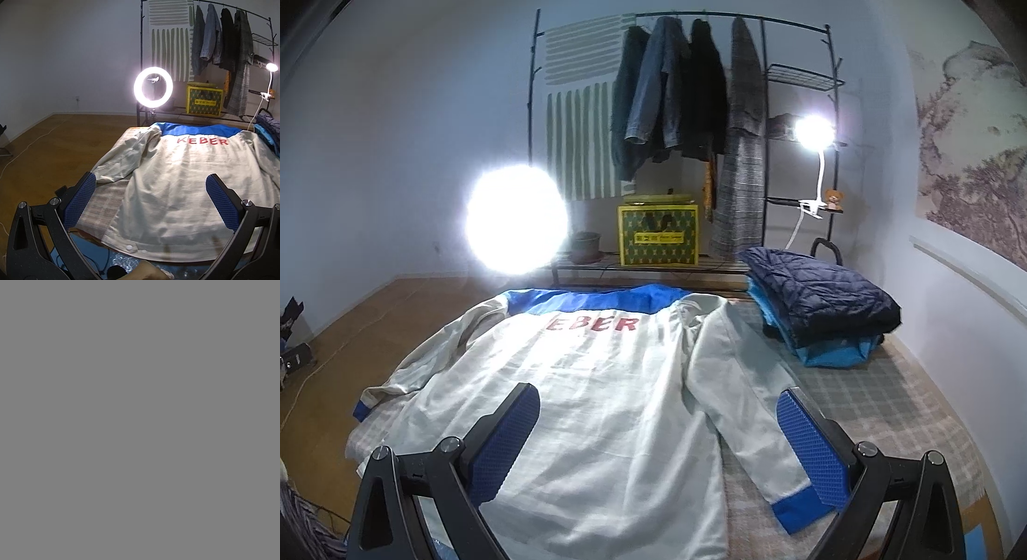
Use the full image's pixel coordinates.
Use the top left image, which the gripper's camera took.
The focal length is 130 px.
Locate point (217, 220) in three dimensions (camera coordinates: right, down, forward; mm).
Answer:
(199, 217, 257)

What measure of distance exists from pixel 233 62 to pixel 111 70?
4.591 ft

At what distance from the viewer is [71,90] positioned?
1850mm

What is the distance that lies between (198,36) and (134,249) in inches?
47.74

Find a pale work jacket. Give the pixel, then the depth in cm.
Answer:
(170, 183), 40.7 cm

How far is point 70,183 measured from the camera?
837 millimetres

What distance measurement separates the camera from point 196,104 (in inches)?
42.95

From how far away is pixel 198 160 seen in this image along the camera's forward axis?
482 mm

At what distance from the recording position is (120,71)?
1490mm

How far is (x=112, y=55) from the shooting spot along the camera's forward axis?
1.40 m

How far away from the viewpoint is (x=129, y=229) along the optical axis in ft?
0.94

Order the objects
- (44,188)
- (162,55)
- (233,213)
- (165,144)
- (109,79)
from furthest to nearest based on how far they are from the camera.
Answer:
(109,79) > (162,55) > (44,188) > (165,144) > (233,213)

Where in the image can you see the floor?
(30,155)

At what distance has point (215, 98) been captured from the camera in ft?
3.31

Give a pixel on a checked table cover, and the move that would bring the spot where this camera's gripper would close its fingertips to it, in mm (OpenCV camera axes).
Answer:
(108,200), offset (-116, 168, 264)

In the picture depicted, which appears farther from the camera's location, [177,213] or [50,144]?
[50,144]

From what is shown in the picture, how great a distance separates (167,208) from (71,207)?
1.041 ft

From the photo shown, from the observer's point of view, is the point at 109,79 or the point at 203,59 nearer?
the point at 203,59

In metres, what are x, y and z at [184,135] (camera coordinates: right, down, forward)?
(0.229, -0.022, 0.651)

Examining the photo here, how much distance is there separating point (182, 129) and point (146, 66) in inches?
31.20
